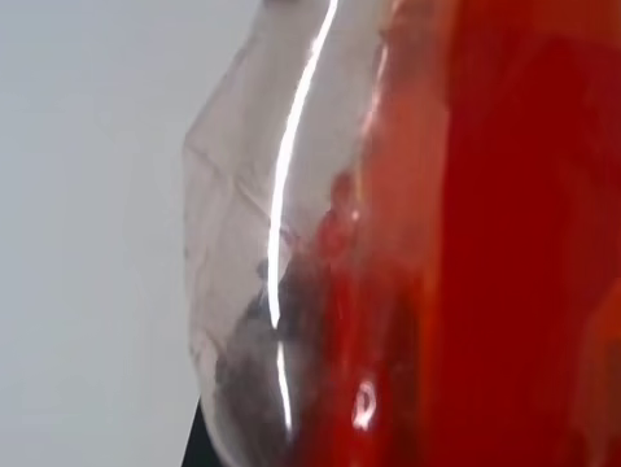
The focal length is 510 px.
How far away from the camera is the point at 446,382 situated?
9.4 cm

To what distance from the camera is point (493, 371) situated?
4.14 inches

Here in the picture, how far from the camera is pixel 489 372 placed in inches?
4.08

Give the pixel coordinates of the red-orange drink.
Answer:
[527, 293]

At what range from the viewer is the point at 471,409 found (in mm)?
87

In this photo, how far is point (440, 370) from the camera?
0.320 ft

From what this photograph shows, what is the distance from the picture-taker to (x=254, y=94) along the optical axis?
8.45 inches

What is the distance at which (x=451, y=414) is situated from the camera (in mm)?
84

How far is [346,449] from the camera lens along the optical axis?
0.067 meters
